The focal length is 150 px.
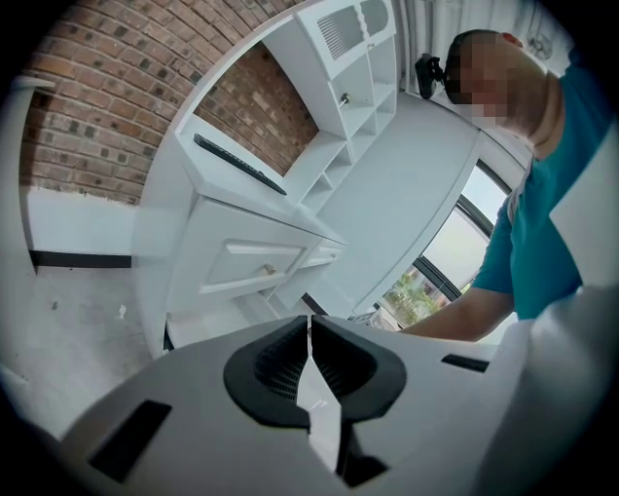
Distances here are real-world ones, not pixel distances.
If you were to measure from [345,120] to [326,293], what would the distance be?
1.413 meters

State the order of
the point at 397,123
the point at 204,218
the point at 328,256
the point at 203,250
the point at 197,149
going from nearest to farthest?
the point at 204,218 < the point at 203,250 < the point at 197,149 < the point at 328,256 < the point at 397,123

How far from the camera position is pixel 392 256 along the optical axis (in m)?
1.177

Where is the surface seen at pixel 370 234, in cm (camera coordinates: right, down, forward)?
(54.2, -12.1, 125.7)

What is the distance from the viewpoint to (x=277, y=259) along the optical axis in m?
0.358

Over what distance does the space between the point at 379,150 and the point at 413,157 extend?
1.112 ft

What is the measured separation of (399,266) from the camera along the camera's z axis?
114.7 cm

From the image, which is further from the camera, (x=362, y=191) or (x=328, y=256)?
(x=362, y=191)

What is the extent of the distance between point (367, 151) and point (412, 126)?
0.599 meters

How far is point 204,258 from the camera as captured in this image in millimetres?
185

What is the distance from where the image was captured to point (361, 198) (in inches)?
51.03

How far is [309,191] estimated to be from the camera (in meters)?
1.144

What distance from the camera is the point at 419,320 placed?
4.374 feet

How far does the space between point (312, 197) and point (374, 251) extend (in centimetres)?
70.6

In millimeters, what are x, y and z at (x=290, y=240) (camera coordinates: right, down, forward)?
(-43, -18, 332)

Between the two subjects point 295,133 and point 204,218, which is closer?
point 204,218

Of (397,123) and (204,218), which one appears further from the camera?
(397,123)

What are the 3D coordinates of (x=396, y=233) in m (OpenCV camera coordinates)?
(0.756, -0.125, 1.170)

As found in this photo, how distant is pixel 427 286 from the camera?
1.316 metres

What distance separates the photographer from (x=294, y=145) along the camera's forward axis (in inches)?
34.88

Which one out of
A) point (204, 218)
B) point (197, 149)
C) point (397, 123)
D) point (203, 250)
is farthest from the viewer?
point (397, 123)

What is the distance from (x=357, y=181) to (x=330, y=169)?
0.377 m

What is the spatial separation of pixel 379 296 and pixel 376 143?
149.0 centimetres
